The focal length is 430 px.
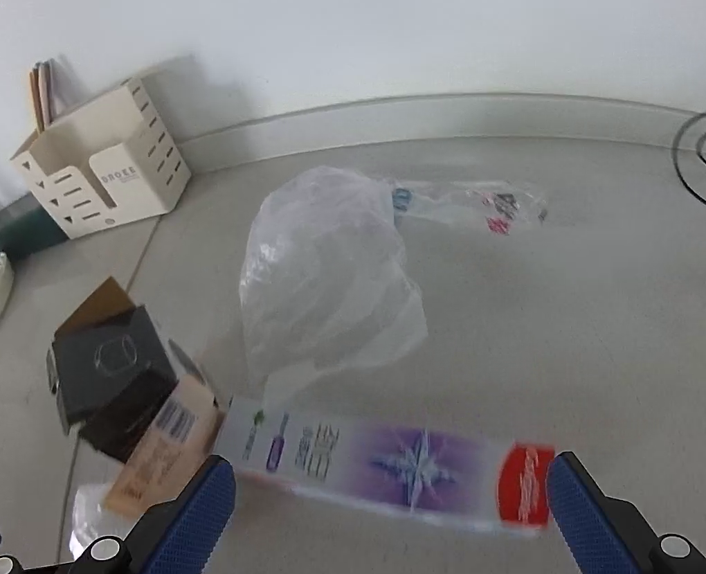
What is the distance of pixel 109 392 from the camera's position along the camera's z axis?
0.726 feet

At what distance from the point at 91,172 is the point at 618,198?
57.6 cm

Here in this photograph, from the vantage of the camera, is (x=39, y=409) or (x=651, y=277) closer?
(x=651, y=277)

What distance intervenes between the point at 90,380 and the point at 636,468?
0.352m

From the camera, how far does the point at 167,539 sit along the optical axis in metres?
0.071

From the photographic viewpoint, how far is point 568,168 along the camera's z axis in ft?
1.261

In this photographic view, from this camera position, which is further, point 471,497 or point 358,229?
point 358,229

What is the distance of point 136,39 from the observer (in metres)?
0.378

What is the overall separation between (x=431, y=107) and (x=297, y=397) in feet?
1.071

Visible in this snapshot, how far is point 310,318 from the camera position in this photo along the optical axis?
1.038 feet

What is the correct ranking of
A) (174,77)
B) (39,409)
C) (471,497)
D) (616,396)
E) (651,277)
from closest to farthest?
1. (471,497)
2. (616,396)
3. (651,277)
4. (39,409)
5. (174,77)

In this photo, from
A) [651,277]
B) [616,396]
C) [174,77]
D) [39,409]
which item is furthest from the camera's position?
[174,77]

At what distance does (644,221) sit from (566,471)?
1.107 ft

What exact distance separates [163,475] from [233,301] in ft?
0.566

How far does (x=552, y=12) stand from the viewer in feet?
1.047

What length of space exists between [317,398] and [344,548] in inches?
4.17

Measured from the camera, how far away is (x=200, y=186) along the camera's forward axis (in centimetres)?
50.3

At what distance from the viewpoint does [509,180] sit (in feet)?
1.268

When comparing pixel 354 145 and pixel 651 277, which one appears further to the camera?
pixel 354 145

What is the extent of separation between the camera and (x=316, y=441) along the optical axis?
232mm

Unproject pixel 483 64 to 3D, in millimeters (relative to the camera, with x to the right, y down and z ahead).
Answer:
(127, -236, 384)

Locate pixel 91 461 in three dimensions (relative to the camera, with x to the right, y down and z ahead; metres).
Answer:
(-0.238, 0.142, 0.302)

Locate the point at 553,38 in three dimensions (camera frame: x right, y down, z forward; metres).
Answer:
(0.189, -0.260, 0.341)
